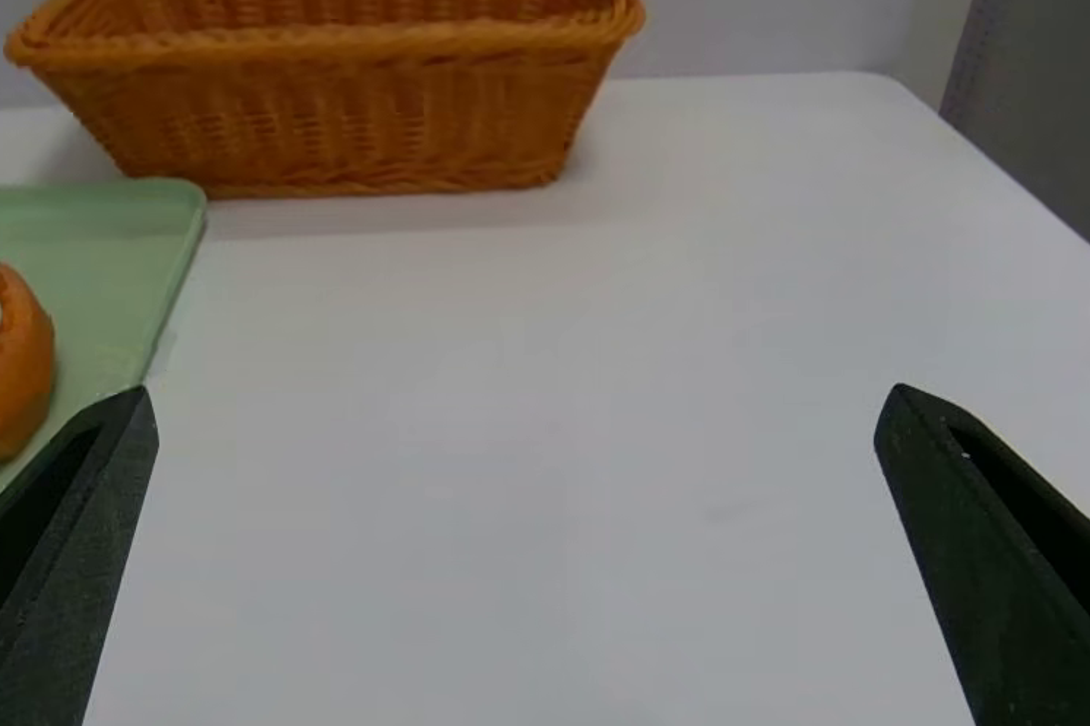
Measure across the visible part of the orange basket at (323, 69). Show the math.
Real size ≈ 25.6 cm
Opposite edges: (41, 79), (612, 58)
Size in the image = √((612 − 41)² + (79 − 58)²) = 571 px
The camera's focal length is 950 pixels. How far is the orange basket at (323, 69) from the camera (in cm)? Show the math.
Depth = focal length × real size ÷ size in the image = 950 × 25.6 ÷ 571 = 42.6 cm
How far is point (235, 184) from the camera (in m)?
0.483
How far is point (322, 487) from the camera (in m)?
0.310
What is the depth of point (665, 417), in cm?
33.1
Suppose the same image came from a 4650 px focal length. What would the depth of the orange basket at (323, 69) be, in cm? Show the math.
Depth = focal length × real size ÷ size in the image = 4650 × 25.6 ÷ 571 = 208.5 cm
